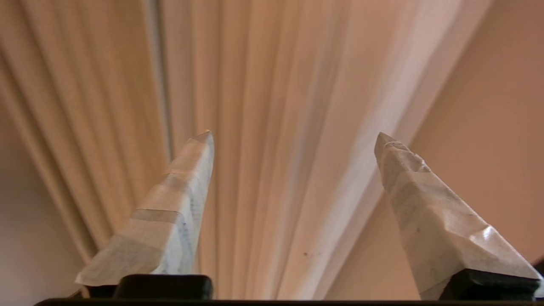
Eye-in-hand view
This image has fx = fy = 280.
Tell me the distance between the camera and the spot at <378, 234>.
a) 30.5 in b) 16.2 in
b
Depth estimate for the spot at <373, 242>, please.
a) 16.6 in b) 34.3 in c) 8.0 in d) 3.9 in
a
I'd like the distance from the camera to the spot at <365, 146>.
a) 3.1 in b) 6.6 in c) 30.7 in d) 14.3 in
d
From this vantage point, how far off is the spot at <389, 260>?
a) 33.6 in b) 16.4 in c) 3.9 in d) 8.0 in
b
